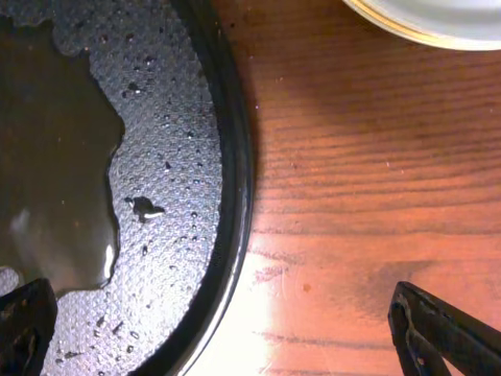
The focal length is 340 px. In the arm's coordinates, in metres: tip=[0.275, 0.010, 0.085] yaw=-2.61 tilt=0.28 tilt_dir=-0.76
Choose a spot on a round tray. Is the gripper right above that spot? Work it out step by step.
Round tray: pixel (174, 147)
Spot straight below the gripper: (231, 227)
Offset right in the image: about -0.031 m
Offset up in the image: about 0.042 m
Image right, in the arm's axes = (cos(yaw), sin(yaw)) = (cos(-2.61), sin(-2.61)) = (-0.862, -0.507)
Image up, in the arm's axes = (-sin(yaw), cos(yaw)) = (0.507, -0.862)
Move = offset right * image right + offset up * image up = -0.031 * (-0.862, -0.507) + 0.042 * (0.507, -0.862) = (0.048, -0.020) m
New position = tip + move = (0.275, 0.010) + (0.048, -0.020) = (0.323, -0.010) m
Length of the move = sqrt(0.048^2 + (-0.020)^2) = 0.052 m
Lined up (within 0.02 m)? 0.052 >= 0.02, so no
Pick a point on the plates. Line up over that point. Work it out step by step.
Plates: pixel (451, 22)
Spot straight below the gripper: (231, 227)
Offset right in the image: about 0.091 m
Offset up in the image: about 0.095 m
Image right, in the arm's axes = (cos(yaw), sin(yaw)) = (cos(-2.61), sin(-2.61)) = (-0.862, -0.507)
Image up, in the arm's axes = (-sin(yaw), cos(yaw)) = (0.507, -0.862)
Move = offset right * image right + offset up * image up = 0.091 * (-0.862, -0.507) + 0.095 * (0.507, -0.862) = (-0.030, -0.128) m
New position = tip + move = (0.275, 0.010) + (-0.030, -0.128) = (0.245, -0.118) m
Length of the move = sqrt((-0.030)^2 + (-0.128)^2) = 0.131 m
Lined up before moving (within 0.02 m)? 0.131 >= 0.02, so no
